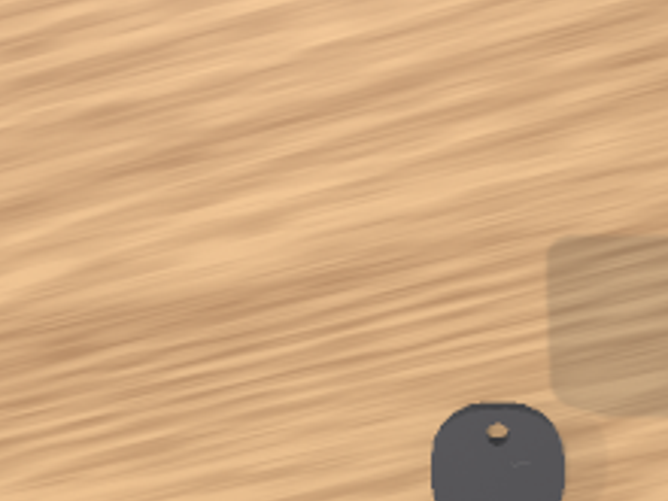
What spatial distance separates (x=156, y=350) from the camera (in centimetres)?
19.0

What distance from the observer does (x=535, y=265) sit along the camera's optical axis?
0.584 feet

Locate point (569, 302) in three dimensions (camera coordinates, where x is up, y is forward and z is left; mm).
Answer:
(-9, 179, -40)

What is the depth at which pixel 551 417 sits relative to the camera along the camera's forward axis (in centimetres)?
18.4

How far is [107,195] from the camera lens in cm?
18.5

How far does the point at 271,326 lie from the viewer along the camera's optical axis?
0.611 ft

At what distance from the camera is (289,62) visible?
0.176 meters

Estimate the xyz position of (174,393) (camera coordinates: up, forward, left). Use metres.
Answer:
(-0.025, 0.191, 0.027)

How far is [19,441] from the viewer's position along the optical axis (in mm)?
197

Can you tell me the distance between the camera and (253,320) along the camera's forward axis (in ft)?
0.611
